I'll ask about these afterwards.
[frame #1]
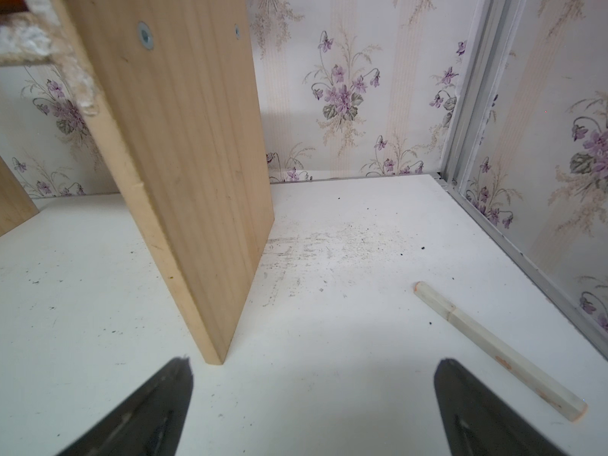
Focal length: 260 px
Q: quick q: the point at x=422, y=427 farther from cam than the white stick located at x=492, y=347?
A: Nope
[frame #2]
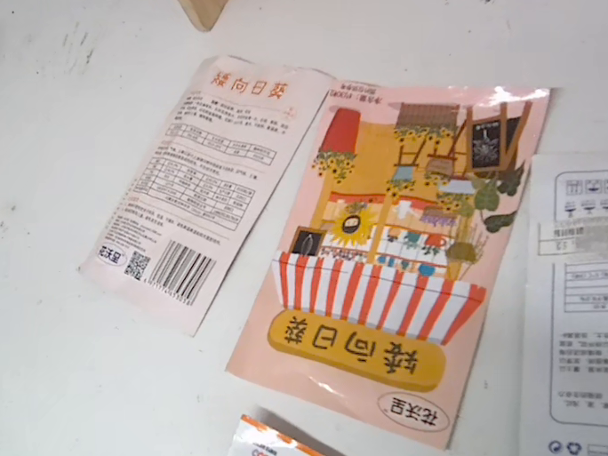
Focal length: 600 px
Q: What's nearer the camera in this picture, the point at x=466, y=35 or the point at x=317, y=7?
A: The point at x=466, y=35
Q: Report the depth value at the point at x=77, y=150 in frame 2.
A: 17.7 inches
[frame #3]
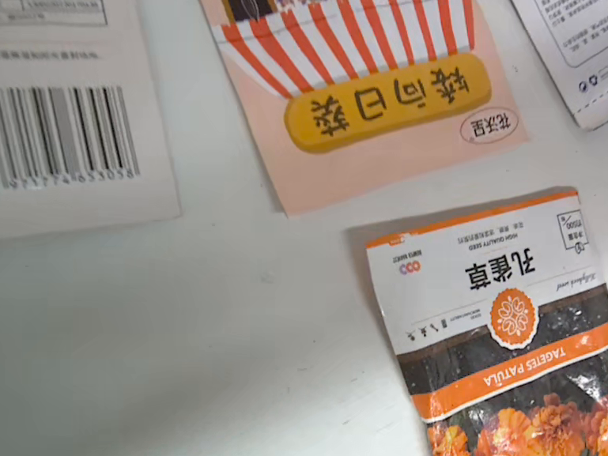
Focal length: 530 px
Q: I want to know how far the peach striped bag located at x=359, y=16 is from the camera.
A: 9.0 inches
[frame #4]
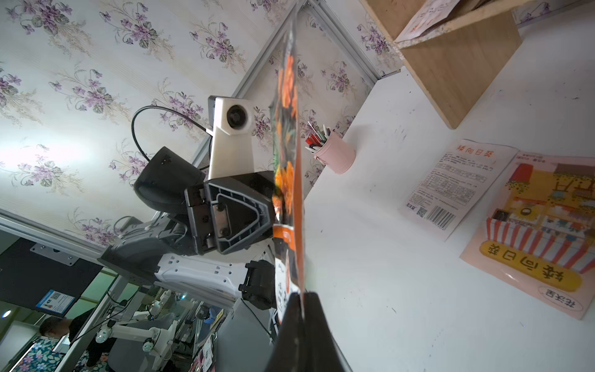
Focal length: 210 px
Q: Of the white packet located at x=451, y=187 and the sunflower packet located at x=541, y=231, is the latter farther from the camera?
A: Nope
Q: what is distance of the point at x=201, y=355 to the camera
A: 29.4 inches
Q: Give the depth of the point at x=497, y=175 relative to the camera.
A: 12.8 inches
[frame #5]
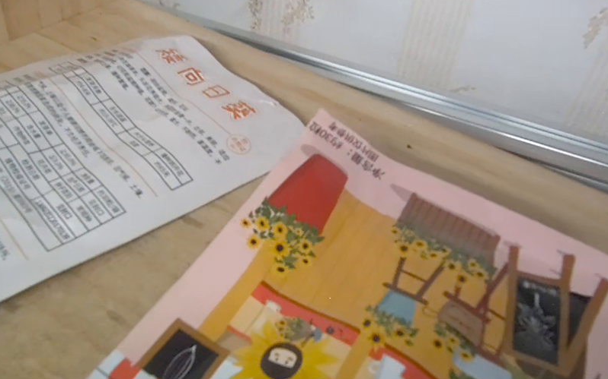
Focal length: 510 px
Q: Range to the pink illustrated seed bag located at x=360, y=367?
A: 5.4 inches
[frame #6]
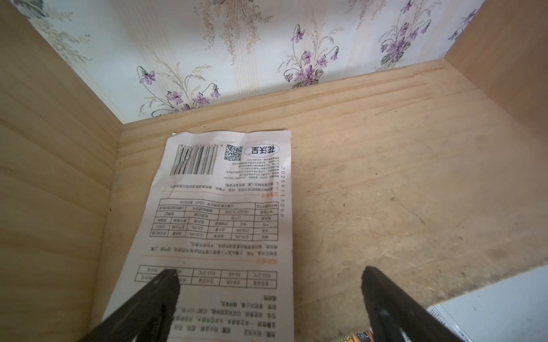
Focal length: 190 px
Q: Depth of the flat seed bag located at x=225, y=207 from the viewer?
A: 5.6 inches
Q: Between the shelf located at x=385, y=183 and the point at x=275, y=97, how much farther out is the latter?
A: 2.0 inches
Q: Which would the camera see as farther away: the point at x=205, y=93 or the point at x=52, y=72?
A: The point at x=205, y=93
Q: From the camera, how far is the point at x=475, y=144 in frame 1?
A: 17.7 inches
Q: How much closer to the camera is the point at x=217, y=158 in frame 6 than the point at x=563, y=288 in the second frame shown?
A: 4.7 inches
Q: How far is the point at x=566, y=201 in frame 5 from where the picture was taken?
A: 8.3 inches
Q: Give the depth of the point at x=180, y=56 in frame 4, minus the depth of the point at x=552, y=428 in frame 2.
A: 14.9 inches
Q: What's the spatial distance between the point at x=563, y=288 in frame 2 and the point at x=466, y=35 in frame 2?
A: 6.0 inches
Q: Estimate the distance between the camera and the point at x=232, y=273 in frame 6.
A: 4.8 inches
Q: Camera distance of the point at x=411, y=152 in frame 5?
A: 8.7 inches
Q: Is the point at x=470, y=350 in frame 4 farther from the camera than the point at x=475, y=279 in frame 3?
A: Yep
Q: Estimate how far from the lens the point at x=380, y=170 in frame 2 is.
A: 13.5 inches
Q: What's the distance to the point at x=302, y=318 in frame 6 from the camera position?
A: 4.4 inches
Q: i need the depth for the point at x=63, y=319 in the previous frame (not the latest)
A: 5.4 inches
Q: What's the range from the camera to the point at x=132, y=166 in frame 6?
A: 6.5 inches
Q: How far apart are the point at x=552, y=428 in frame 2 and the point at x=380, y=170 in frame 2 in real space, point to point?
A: 5.8 inches
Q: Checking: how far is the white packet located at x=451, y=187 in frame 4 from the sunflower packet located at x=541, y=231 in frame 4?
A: 5.2 inches
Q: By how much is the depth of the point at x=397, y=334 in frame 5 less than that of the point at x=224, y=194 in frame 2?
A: 9.0 inches
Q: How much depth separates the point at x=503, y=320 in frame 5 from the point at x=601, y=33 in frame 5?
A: 7.0 inches
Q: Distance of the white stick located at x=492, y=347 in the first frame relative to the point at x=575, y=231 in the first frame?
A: 8.4 inches
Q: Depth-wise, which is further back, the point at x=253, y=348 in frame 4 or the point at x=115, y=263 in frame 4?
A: The point at x=253, y=348 in frame 4
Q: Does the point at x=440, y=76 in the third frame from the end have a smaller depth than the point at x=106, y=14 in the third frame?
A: Nope
